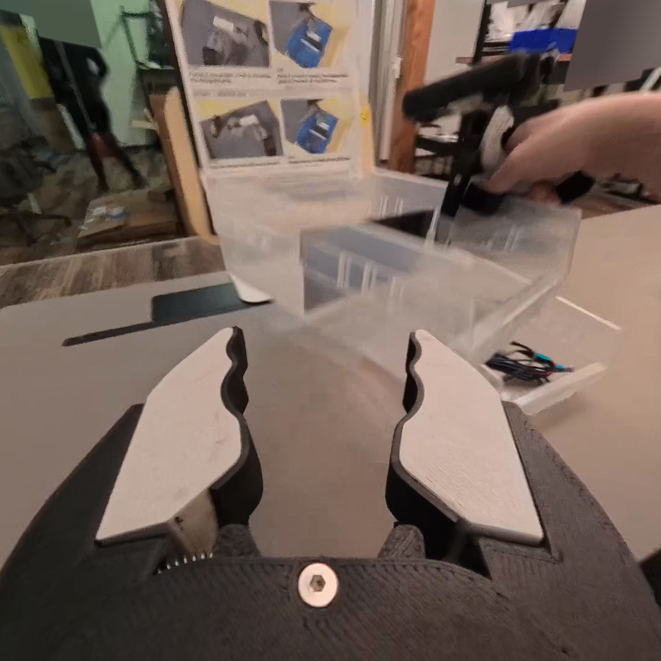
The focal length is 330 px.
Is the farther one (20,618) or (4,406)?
(4,406)

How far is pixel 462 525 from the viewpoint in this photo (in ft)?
0.194

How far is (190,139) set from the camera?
52.8cm

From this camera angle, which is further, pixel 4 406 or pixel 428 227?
pixel 4 406

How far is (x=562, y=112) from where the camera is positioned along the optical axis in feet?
0.930

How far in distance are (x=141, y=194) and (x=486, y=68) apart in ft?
11.988

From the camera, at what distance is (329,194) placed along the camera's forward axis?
445mm

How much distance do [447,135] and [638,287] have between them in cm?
214.7

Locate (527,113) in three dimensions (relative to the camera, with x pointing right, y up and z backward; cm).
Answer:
(19.3, 21.1, -34.7)

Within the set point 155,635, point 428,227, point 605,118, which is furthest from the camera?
point 428,227

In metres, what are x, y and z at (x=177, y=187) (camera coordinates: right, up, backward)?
(-1.168, 1.062, -2.602)

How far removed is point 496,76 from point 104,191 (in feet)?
15.950

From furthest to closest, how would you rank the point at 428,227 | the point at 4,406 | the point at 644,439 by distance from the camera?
1. the point at 4,406
2. the point at 644,439
3. the point at 428,227

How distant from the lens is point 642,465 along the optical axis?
0.385 m

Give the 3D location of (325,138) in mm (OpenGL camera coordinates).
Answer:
(-10, 325, -601)

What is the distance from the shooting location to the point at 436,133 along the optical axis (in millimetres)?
2559

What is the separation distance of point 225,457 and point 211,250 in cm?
280.0

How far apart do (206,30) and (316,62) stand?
6.50 inches

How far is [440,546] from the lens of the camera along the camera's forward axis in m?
0.064

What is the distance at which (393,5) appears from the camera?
12.986 ft

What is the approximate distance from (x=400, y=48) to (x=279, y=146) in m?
2.937

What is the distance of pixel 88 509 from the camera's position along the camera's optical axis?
0.061m
